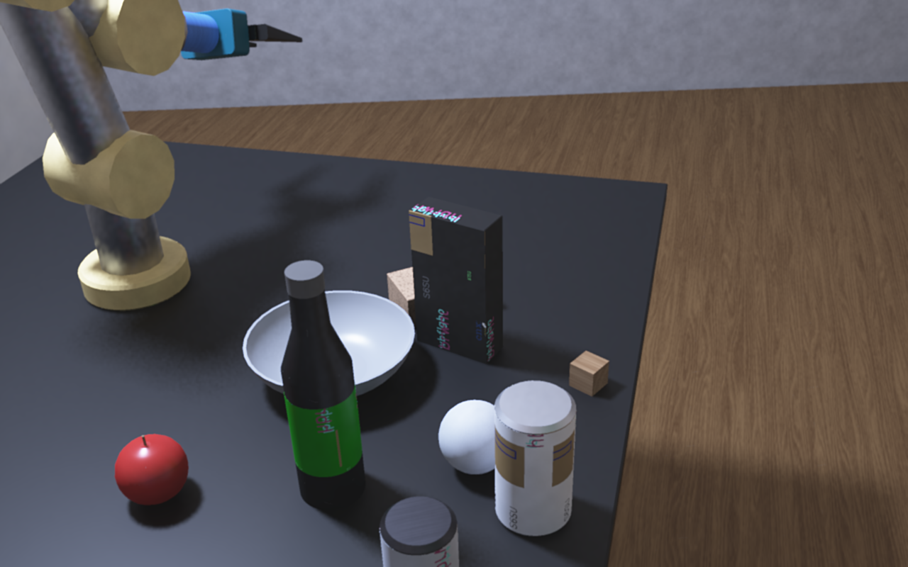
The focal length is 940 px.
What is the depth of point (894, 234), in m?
2.634
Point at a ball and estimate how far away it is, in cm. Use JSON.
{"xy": [469, 437], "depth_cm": 83.1}
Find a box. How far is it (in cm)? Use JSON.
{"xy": [457, 278], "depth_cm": 97.3}
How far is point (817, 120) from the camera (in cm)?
333.5
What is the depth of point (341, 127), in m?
3.414
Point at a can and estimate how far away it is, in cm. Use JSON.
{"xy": [534, 457], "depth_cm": 75.1}
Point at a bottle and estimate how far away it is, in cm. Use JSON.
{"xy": [320, 396], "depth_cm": 77.0}
